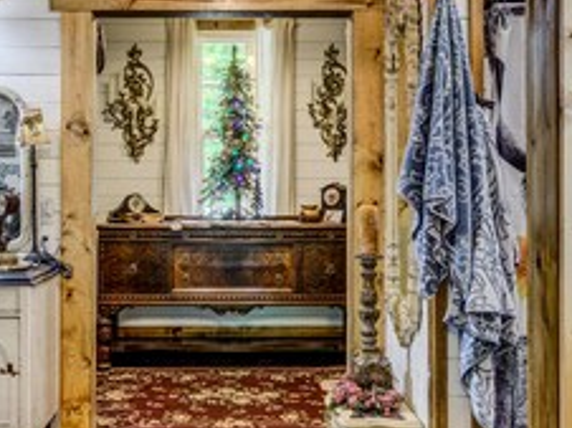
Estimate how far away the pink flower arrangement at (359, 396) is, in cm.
363.1
